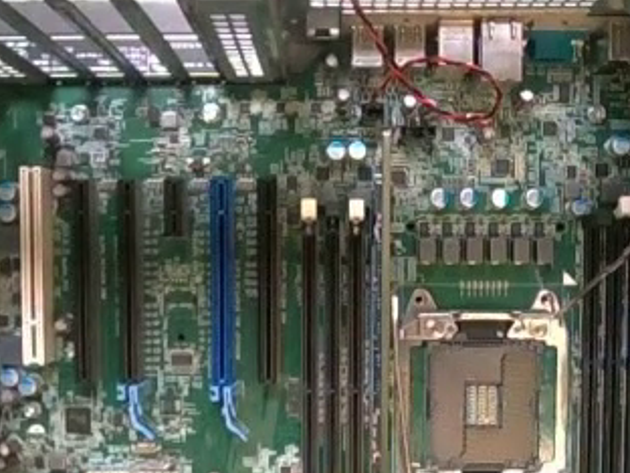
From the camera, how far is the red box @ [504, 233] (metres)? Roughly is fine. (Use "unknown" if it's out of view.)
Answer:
unknown
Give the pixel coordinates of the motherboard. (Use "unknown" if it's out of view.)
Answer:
[178, 407]
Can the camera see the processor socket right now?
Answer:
Yes
